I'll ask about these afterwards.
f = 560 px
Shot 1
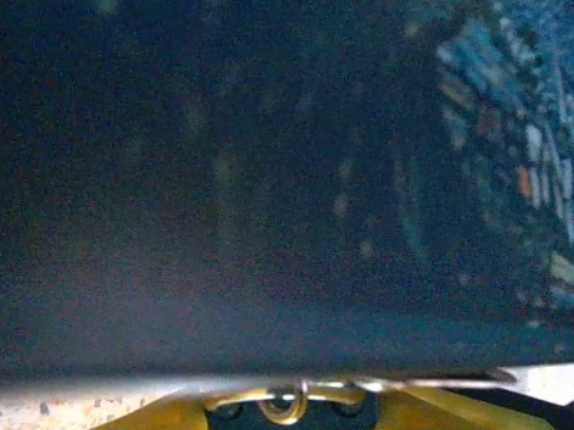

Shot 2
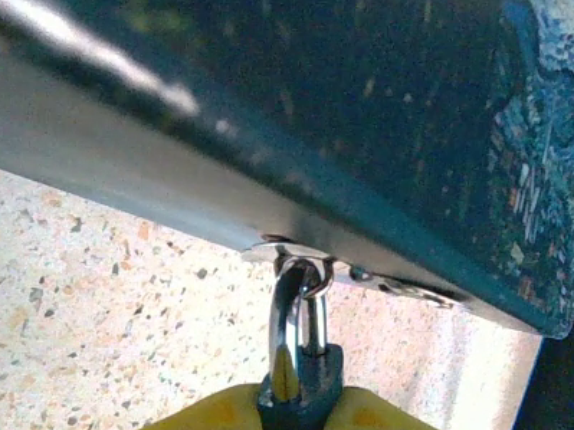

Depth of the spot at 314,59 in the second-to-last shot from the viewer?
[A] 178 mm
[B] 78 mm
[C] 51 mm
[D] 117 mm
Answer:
[C]
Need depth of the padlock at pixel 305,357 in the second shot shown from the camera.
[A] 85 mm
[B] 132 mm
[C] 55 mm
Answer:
[A]
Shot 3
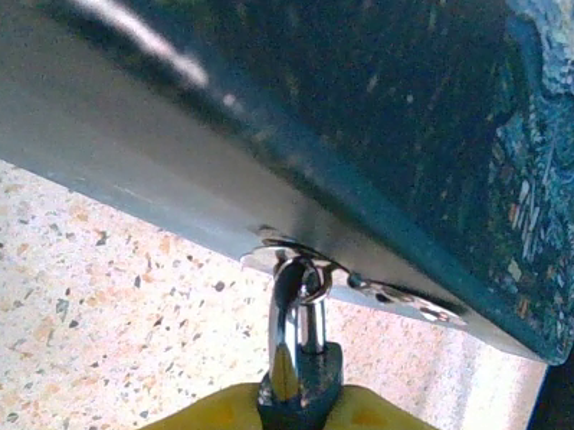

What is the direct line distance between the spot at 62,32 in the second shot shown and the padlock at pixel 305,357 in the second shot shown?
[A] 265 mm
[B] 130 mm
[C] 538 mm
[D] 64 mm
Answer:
[D]
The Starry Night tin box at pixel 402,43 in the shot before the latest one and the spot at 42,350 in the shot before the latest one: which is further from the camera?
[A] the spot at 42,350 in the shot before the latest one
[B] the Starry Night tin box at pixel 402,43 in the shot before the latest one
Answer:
[A]
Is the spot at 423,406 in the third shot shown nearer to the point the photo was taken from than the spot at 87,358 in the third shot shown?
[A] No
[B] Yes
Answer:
[A]
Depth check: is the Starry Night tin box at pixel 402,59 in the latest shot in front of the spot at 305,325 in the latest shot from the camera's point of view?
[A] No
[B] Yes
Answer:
[B]
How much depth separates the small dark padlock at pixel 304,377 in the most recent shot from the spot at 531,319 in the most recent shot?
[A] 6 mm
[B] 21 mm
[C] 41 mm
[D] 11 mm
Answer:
[B]
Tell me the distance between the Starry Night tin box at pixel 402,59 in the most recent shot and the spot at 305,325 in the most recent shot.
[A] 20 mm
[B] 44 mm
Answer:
[B]
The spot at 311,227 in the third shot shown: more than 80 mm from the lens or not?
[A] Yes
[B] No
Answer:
[B]
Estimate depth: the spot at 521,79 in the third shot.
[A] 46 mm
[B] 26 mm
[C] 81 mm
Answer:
[C]
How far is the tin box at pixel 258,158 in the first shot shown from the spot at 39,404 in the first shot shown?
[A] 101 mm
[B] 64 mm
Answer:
[A]
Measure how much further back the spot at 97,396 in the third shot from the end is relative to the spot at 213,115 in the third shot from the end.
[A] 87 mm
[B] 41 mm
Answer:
[A]
